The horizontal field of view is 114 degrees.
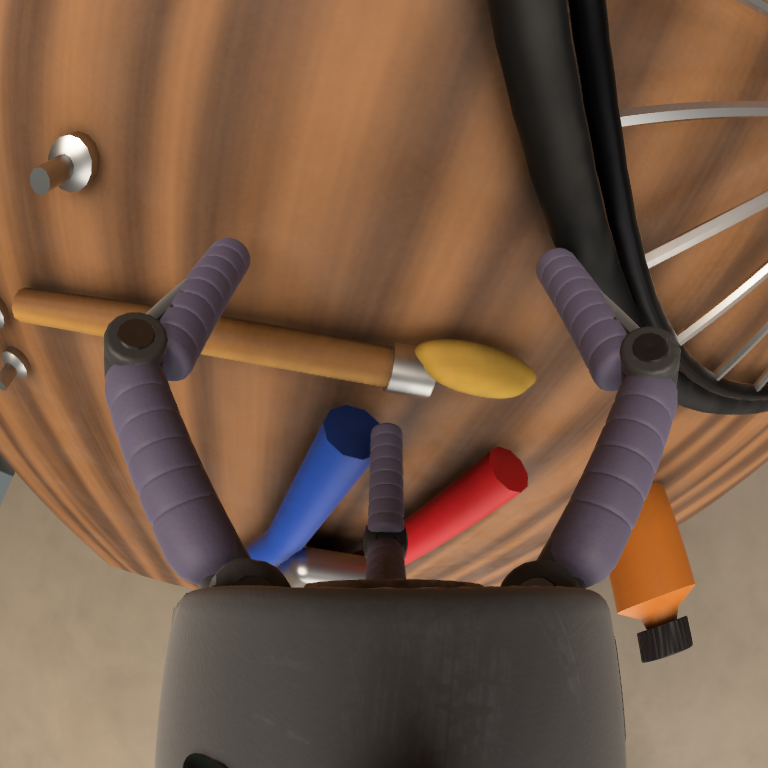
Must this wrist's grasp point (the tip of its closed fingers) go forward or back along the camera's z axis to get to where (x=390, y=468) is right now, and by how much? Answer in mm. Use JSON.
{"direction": "forward", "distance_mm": 22}

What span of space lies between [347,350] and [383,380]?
1.8 cm

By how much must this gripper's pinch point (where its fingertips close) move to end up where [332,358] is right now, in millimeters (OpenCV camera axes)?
(-21, 10, 11)

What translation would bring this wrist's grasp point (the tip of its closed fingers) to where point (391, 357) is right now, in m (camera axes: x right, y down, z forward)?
(0.000, 0.009, 0.015)

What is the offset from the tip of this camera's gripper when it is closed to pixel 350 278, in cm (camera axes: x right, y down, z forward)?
(-1.4, -1.8, 0.3)

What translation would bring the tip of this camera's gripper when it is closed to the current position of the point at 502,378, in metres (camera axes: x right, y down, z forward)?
(0.043, 0.017, 0.013)

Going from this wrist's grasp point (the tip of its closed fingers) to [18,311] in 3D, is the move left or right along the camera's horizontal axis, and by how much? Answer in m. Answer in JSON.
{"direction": "left", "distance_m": 0.165}

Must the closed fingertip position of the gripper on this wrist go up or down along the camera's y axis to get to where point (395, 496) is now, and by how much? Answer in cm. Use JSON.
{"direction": "down", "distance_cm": 6.2}

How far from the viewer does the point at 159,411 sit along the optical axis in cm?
6.1

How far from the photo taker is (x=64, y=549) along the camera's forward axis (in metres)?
1.566

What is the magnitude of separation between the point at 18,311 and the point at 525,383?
0.736ft

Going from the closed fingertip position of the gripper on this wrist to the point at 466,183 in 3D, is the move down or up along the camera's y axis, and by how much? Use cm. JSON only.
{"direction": "up", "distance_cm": 4.3}

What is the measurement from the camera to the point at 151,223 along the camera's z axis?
0.110m

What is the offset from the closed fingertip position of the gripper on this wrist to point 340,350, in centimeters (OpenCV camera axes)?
(-1.8, 0.7, 1.1)

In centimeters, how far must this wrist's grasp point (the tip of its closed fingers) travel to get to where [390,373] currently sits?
2.1

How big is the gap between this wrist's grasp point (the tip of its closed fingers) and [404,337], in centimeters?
2.3

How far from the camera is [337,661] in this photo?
0.100ft

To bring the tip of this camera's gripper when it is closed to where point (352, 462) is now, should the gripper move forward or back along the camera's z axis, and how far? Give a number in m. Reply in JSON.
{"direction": "forward", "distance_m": 0.037}

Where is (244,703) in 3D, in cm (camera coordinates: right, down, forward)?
(-1.4, 3.3, 2.8)
